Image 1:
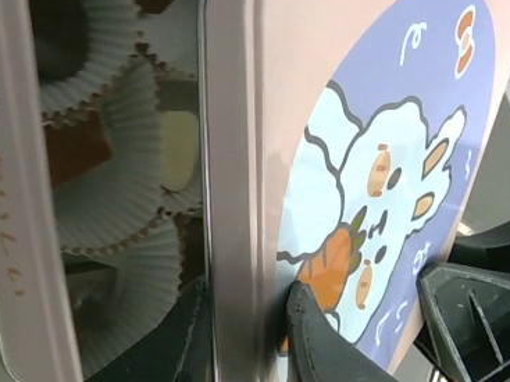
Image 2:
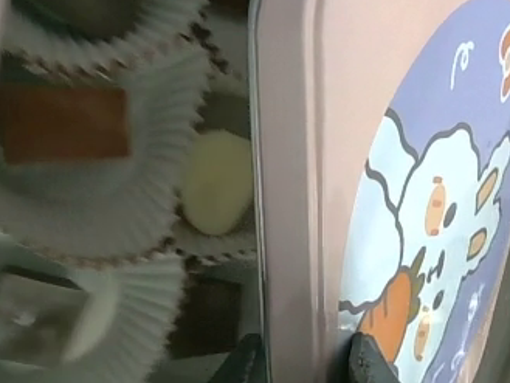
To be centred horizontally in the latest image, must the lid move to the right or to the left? left
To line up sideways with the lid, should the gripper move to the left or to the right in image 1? right
